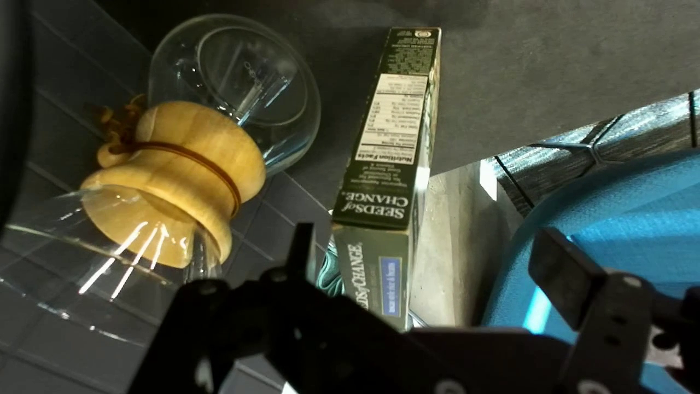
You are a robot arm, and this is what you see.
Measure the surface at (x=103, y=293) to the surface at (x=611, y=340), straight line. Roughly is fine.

They're about 28 cm apart.

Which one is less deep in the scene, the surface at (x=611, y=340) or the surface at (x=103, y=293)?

The surface at (x=611, y=340) is nearer the lens.

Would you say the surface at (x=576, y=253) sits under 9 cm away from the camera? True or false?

False

